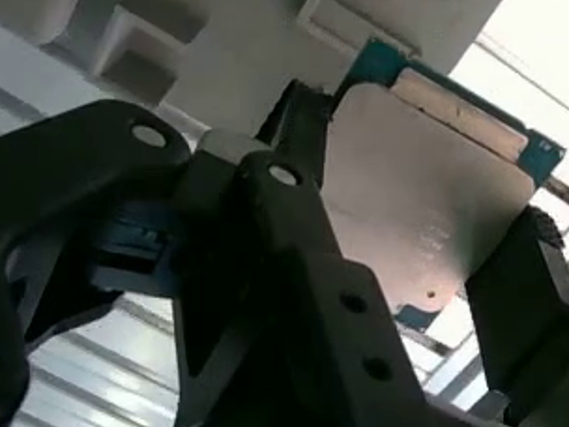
> What is the direct line distance between the cpu seen at x=425, y=195 and the surface at x=360, y=173? Measure in centimeters.
1.4 cm
> Length of the straight line joining the surface at x=201, y=32 and the surface at x=289, y=225? Measure in centimeters.
26.4 cm
> closer one? the cpu seen at x=425, y=195 / the surface at x=296, y=223
the surface at x=296, y=223
> is the surface at x=113, y=169 closer than 20 cm to the camera
yep
